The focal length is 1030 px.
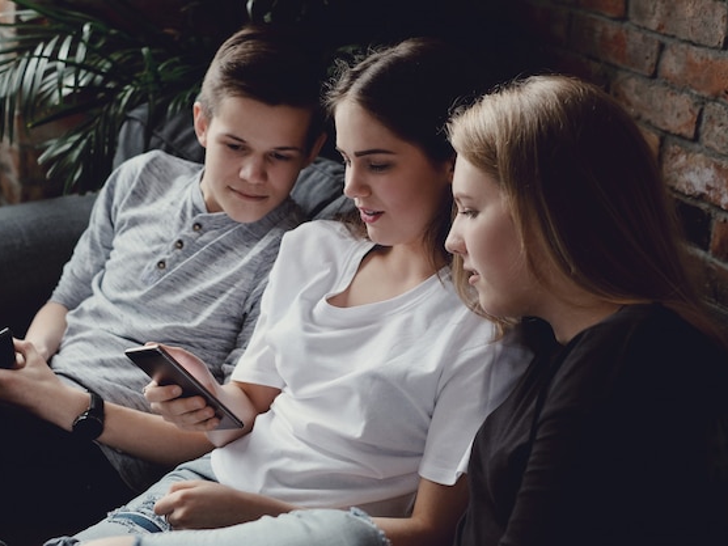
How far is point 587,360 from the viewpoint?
1084 millimetres

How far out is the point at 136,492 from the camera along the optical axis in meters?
1.67

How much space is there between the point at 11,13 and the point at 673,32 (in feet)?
4.78

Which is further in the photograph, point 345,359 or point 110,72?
point 110,72

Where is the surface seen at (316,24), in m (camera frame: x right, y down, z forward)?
(-0.10, -0.52, 2.14)

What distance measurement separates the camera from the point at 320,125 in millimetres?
1730

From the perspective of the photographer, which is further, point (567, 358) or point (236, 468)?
point (236, 468)

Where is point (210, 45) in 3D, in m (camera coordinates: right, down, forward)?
(-0.33, -0.48, 2.19)

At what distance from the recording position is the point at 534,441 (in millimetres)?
1103

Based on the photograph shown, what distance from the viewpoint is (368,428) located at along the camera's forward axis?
4.43 ft

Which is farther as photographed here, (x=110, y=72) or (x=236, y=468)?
(x=110, y=72)

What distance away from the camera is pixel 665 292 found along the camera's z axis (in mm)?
1157

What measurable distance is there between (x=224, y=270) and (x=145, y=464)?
35cm

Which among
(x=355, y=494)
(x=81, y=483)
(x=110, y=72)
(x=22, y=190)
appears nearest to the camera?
(x=355, y=494)

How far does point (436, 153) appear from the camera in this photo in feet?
4.66

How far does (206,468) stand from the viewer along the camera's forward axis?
1.54 m

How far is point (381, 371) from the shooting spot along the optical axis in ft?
4.44

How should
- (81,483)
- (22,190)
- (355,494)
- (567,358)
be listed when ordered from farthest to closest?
(22,190) > (81,483) > (355,494) > (567,358)

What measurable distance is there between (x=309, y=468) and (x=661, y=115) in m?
0.82

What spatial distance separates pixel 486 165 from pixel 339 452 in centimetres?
44

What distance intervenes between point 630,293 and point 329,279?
0.52 m

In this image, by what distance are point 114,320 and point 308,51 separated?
1.89 feet

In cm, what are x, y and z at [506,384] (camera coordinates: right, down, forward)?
(18, 14, 132)
